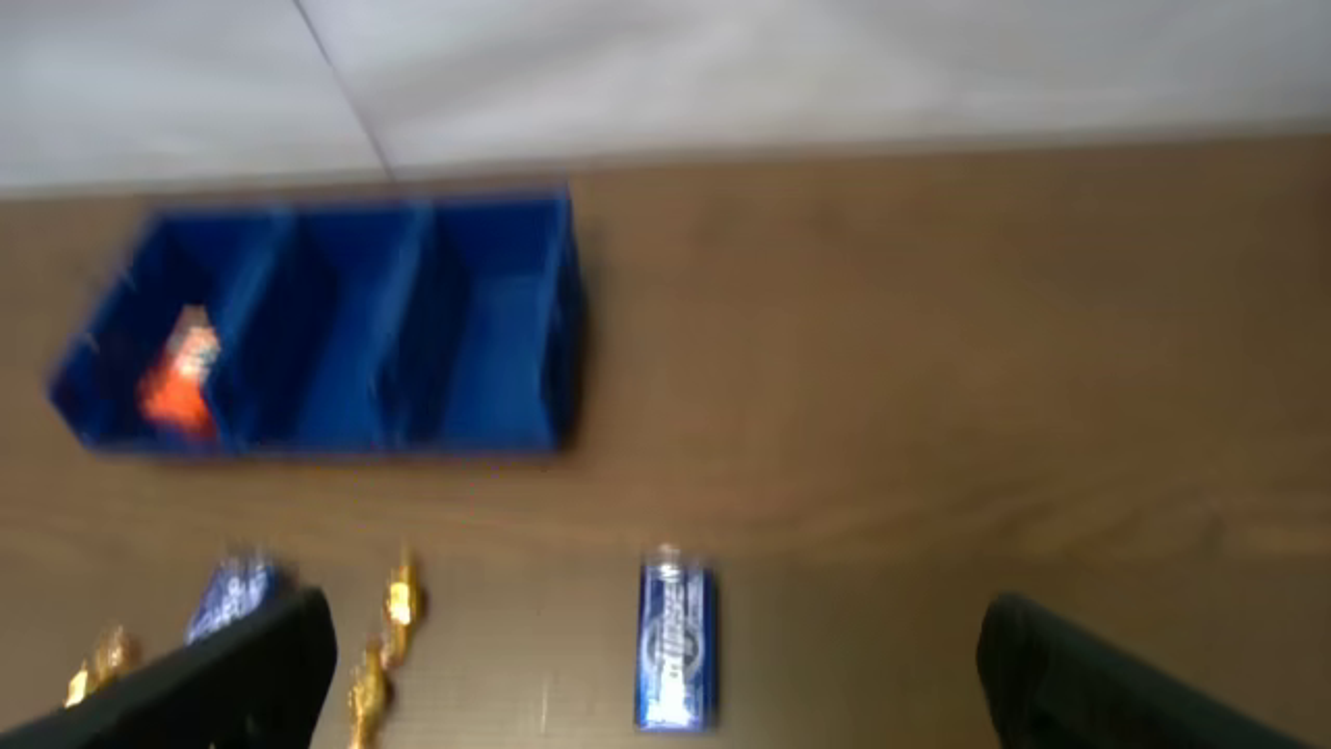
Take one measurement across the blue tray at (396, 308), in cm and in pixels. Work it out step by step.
Real size ≈ 29.9 cm
Edge pixels: (85, 327), (580, 322)
Size in the image = √((580 - 85)² + (327 - 322)²) = 495 px
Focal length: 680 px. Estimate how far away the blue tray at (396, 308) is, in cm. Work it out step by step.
Distance from the camera = focal length × real size / size in the image = 680 × 29.9 / 495 = 41.1 cm
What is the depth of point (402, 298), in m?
0.401
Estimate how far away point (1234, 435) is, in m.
0.401
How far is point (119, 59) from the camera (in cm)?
50.8
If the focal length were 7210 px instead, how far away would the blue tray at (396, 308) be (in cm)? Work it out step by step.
Distance from the camera = focal length × real size / size in the image = 7210 × 29.9 / 495 = 435.5 cm
